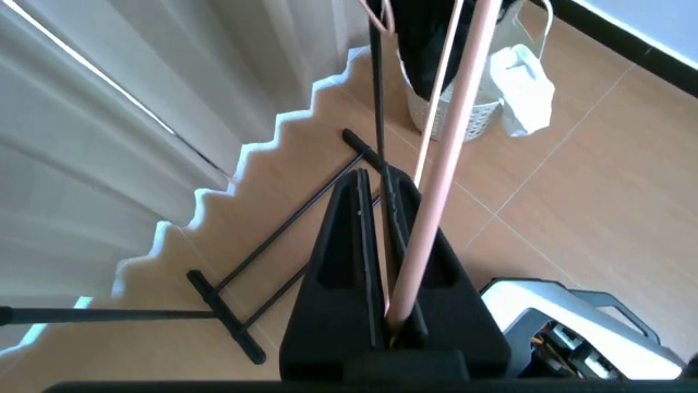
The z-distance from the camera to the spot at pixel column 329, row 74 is 5.0 feet.
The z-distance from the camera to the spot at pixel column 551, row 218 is 4.0 feet.
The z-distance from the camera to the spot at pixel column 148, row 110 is 3.2 feet.
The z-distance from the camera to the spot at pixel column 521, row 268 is 3.9 feet.
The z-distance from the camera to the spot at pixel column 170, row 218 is 4.3 feet.
